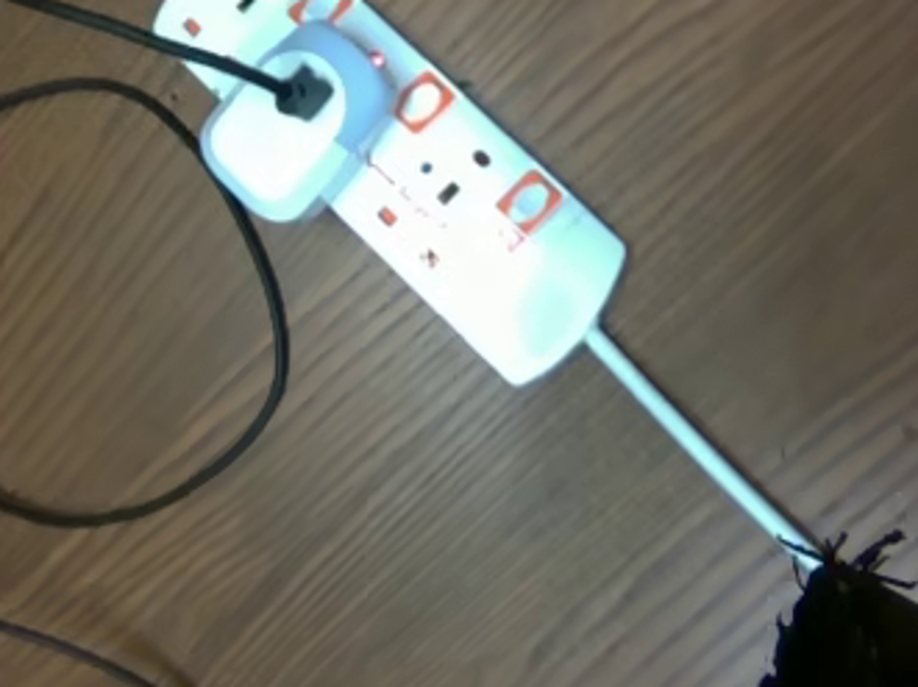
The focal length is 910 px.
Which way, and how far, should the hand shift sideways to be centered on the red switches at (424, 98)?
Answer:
Right 2.3 centimetres
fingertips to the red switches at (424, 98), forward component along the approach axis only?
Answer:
26.2 centimetres
